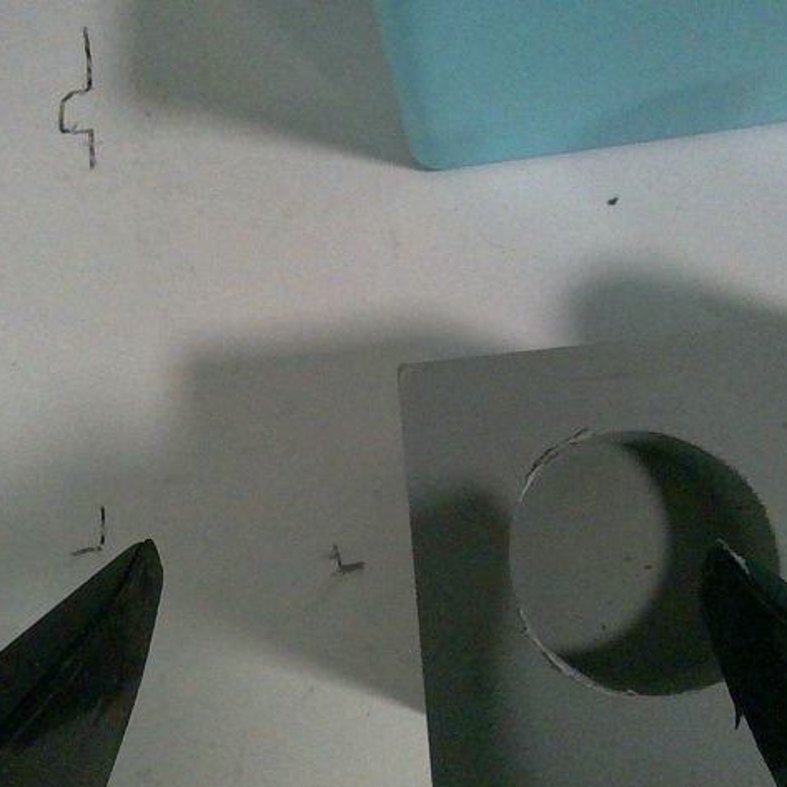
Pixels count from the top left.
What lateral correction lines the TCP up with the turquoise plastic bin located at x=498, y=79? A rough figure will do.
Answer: Right: 3 centimeters.
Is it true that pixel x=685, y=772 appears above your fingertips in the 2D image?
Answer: No.
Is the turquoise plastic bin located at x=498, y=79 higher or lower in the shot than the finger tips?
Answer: Higher.
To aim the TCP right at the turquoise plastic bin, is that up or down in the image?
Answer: Up.
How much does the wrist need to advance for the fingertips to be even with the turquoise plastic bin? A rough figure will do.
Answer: 14 centimeters.
